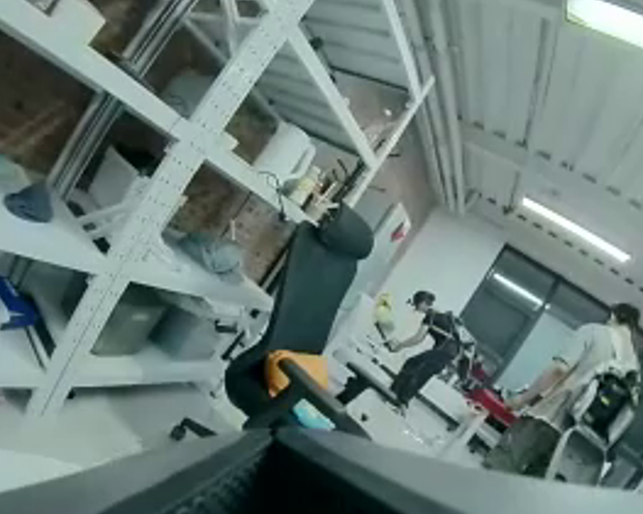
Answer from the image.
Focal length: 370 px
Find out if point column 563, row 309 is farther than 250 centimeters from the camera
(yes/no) Yes
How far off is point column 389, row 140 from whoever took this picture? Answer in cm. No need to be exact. 170 centimeters, roughly.
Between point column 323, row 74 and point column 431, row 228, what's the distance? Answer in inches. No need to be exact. It comes to 164 inches.
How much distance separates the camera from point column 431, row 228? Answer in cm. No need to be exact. About 501 centimeters from the camera.
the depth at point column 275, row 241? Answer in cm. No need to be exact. Its depth is about 243 centimeters.
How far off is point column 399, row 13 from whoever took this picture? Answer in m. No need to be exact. Roughly 1.99 meters from the viewpoint.
